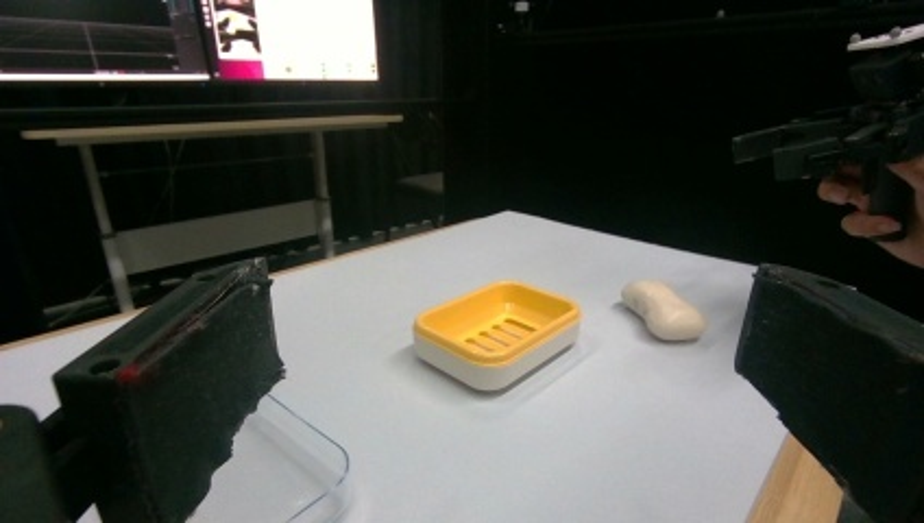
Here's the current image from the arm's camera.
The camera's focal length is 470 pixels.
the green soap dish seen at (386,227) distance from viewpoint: Can't see any green soap dish
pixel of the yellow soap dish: (497,332)
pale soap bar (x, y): (663,312)
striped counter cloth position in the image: Not in frame
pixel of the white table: (611,436)
